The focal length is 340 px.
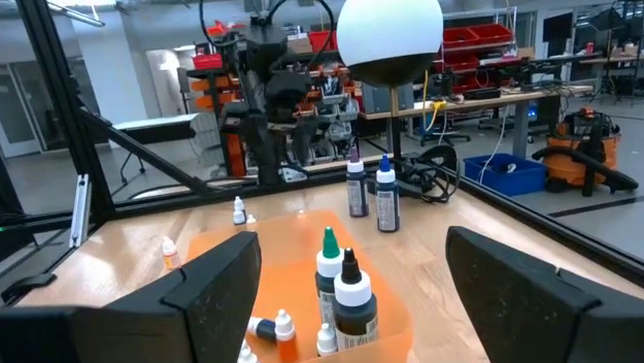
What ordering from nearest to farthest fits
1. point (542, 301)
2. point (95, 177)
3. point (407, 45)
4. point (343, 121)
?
point (542, 301) < point (407, 45) < point (95, 177) < point (343, 121)

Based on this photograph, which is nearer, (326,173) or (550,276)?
(550,276)

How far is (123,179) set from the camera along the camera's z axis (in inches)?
133.13

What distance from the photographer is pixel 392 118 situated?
0.68 m

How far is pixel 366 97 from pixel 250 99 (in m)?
1.89

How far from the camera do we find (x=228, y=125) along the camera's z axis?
0.52 metres

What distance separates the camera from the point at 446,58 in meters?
2.85

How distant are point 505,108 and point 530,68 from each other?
854mm

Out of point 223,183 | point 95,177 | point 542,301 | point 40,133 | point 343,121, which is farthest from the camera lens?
point 40,133

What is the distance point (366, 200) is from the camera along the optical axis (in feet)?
1.90

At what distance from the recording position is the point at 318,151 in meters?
2.42

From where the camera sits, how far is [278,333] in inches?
11.55

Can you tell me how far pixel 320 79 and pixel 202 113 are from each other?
100.4 cm

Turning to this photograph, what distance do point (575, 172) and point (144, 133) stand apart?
12.522ft

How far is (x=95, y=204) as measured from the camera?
2.204 ft

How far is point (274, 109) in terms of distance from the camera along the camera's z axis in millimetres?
542

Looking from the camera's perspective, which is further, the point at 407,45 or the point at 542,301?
the point at 407,45

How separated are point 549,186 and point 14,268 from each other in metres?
3.71

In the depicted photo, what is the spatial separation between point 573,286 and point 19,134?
555.5 cm

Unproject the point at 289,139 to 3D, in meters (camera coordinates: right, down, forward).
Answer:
(-0.056, -0.071, 0.572)

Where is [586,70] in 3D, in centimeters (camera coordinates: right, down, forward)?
(374.7, -156.7, 468.9)

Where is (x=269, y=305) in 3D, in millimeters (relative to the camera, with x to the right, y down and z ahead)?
(-60, 143, 385)

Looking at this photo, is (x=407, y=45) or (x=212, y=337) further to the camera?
(x=407, y=45)
